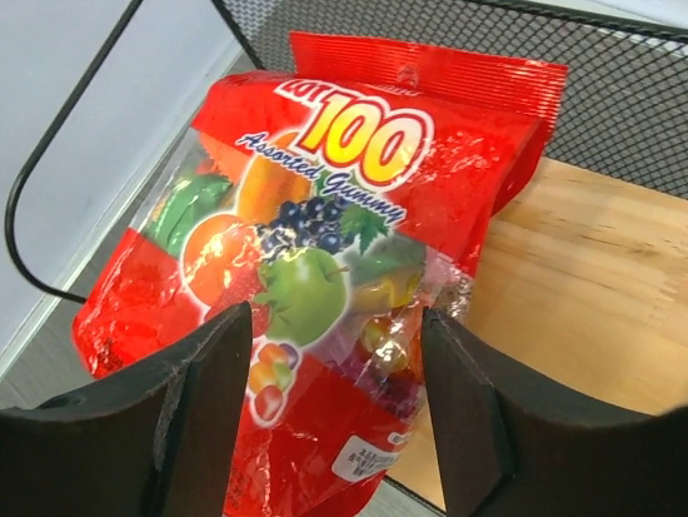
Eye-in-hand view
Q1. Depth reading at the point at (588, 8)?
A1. It's roughly 40.3cm from the lens.

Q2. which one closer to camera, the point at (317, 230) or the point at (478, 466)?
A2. The point at (478, 466), it seems.

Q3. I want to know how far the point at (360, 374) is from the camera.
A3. Maybe 15.3cm.

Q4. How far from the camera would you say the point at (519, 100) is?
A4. I'd estimate 16.6cm.

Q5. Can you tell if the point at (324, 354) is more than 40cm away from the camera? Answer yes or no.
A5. no

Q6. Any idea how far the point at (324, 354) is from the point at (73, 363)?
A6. Somewhere around 40.3cm.

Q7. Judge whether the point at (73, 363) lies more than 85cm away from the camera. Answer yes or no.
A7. no

